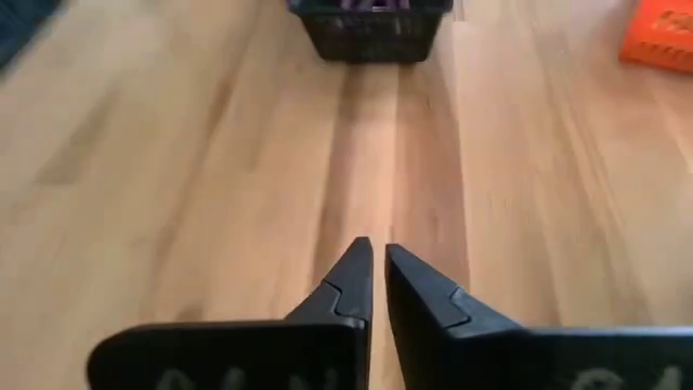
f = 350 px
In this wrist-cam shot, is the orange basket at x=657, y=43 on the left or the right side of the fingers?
Looks like right.
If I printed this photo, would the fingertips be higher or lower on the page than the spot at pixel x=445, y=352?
In the photo, the fingertips appear higher than the spot at pixel x=445, y=352.
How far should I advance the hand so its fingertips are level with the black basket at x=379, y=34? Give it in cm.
17.9 cm or so.
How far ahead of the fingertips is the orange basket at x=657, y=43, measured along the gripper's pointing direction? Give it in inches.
It's 6.4 in.
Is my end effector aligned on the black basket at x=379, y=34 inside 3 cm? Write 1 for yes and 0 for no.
0
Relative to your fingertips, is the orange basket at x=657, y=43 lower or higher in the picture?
In the picture, the orange basket at x=657, y=43 appears higher than the fingertips.
